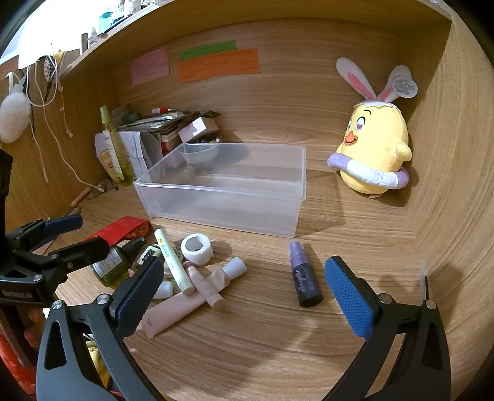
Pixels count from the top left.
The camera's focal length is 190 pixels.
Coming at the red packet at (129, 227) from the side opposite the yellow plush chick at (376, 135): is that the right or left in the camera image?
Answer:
left
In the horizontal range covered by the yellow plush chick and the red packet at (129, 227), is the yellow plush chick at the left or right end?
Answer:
right
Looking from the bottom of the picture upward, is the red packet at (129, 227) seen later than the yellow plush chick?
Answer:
no
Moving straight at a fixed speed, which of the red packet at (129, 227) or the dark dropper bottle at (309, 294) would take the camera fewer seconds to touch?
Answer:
the dark dropper bottle
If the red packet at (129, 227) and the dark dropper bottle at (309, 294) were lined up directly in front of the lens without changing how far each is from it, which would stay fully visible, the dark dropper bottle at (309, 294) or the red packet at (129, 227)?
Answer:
the dark dropper bottle
